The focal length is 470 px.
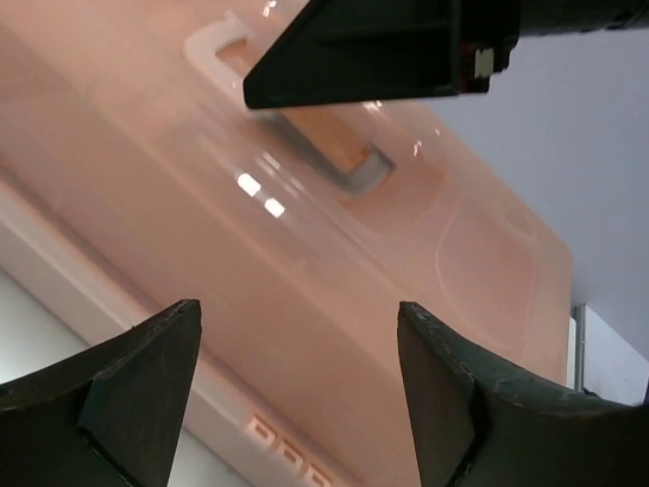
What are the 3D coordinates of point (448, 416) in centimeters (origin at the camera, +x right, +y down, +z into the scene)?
(2.5, 3.4, 9.2)

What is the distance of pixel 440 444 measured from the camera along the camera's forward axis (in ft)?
0.318

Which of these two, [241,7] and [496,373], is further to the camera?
[241,7]

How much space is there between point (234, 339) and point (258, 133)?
97 millimetres

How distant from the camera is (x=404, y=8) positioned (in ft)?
0.533

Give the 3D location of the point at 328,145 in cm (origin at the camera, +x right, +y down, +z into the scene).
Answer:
(0.2, -4.8, 23.2)

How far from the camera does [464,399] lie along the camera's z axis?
8.2cm

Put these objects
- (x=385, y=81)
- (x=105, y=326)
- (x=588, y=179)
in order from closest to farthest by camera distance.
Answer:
(x=385, y=81) < (x=105, y=326) < (x=588, y=179)

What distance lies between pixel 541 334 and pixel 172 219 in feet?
0.648

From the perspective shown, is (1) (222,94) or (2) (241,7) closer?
(1) (222,94)

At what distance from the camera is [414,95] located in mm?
173

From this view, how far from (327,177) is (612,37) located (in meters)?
0.548

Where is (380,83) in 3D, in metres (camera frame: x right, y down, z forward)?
(0.021, -0.058, 0.173)

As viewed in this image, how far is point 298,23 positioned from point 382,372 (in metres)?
0.141

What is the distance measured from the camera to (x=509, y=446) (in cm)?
6.3

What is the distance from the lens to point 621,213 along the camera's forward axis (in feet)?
2.253

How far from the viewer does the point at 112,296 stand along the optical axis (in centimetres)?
23.4

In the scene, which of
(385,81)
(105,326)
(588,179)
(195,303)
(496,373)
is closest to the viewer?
(496,373)

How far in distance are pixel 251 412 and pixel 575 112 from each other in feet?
2.000

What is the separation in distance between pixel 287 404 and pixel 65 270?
0.132 m

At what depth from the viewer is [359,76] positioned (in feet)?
0.566

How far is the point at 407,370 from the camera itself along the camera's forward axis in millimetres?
134

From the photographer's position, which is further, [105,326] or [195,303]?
[105,326]
